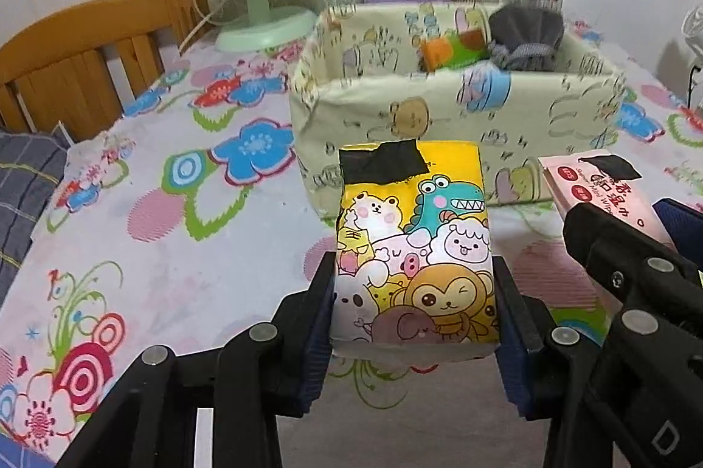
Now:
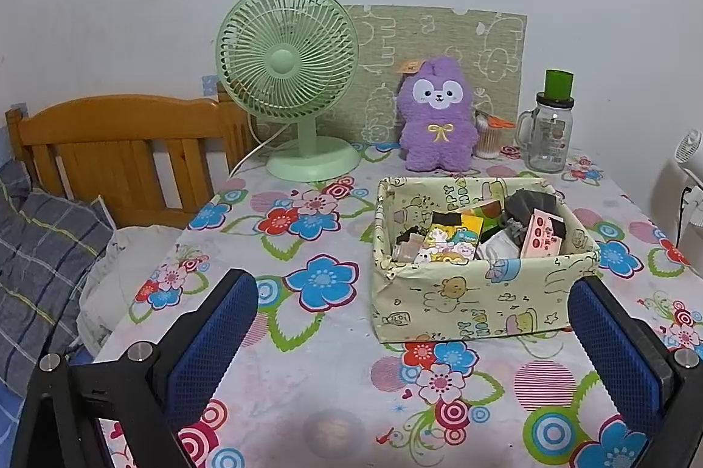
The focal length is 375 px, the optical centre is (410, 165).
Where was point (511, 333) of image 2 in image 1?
[504, 201]
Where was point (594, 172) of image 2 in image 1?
[593, 34]
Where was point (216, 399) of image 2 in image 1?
[114, 312]
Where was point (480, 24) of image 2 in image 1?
out of view
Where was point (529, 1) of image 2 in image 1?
out of view
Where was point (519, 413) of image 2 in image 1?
hidden
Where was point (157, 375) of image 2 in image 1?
on the gripper
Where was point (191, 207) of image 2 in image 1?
hidden
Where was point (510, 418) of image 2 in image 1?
hidden
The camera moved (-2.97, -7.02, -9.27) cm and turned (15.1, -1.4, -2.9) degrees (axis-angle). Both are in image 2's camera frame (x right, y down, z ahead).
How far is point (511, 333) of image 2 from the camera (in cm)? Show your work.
In image 1: (504, 201)
Lens distortion: too large to triangulate
Depth by eye: about 32.1 cm
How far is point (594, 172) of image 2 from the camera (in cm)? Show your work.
In image 1: (593, 34)
Lens distortion: too large to triangulate
Depth by eye: about 69.1 cm
